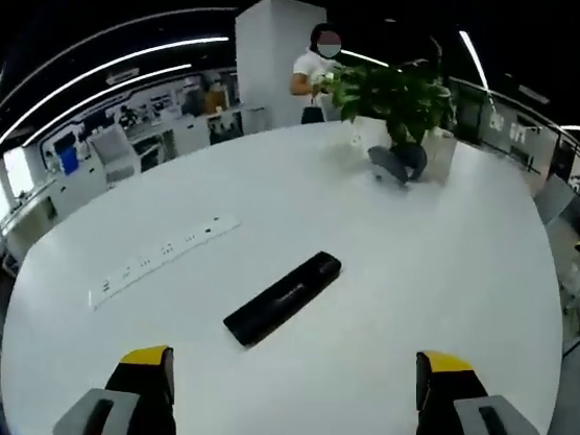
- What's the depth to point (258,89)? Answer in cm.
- 237.9 cm
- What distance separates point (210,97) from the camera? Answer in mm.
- 2128 mm
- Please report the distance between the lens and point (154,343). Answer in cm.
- 18.5 cm
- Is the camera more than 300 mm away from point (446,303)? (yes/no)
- No
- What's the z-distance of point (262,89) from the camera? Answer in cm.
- 232.8 cm
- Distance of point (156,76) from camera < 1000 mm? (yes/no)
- No
